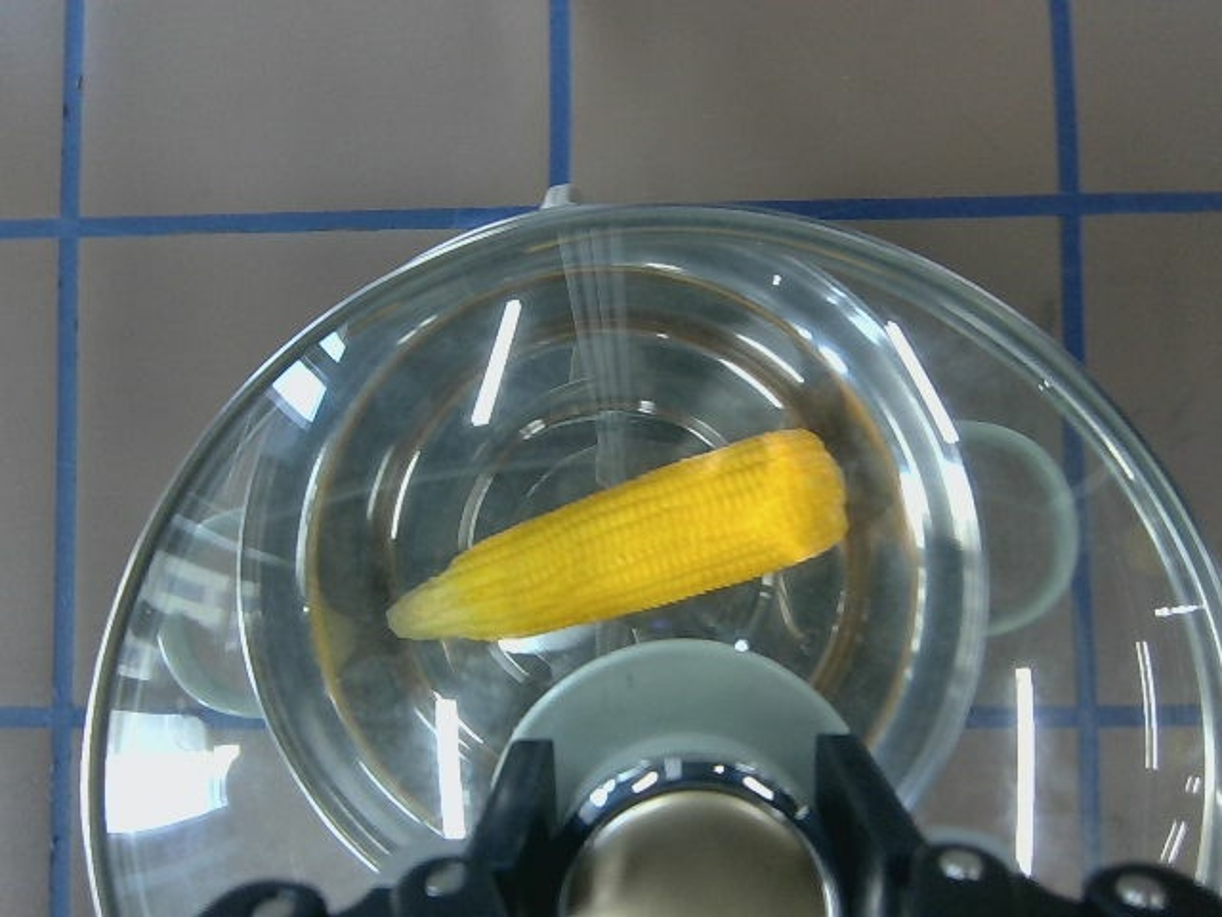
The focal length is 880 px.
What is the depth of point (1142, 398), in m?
0.410
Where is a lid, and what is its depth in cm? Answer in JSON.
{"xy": [1007, 682], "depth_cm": 40.6}
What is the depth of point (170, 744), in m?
0.217
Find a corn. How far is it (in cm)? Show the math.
Location: (722, 516)
Endpoints: (389, 625), (840, 479)
Span in the image = sqrt((840 - 389)**2 + (625 - 479)**2) = 474 px
True span ~ 13.7 cm
Depth = focal length * true span / span in the image = 880 * 13.7 / 474 = 25.4 cm
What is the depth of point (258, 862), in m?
0.324
